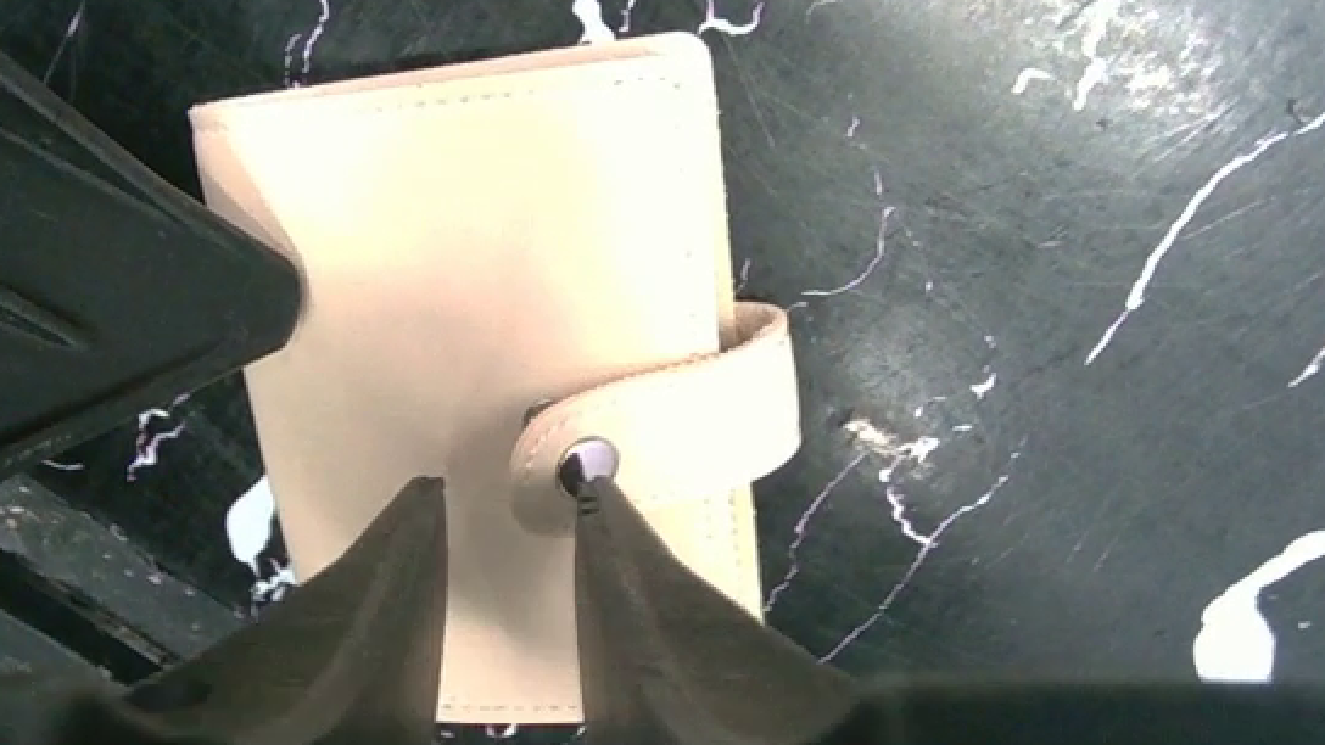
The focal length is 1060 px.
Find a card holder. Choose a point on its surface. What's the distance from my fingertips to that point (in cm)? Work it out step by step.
Where the fingertips would meet: pixel (507, 499), depth: about 14.9 cm
Card holder: pixel (485, 195), depth: about 14.9 cm
Forward = object depth - fingertip depth = 14.9 - 14.9 = 0.0 cm
Right of the fingertips: about -0.3 cm
Down from the fingertips: about -4.3 cm
Straight-line distance = sqrt(forward^2 + right^2 + down^2) = sqrt(0.0^2 + (-0.3)^2 + (-4.3)^2) = 4.3 cm
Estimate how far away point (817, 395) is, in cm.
16.9
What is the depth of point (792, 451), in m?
0.16
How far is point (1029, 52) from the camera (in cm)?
14.7
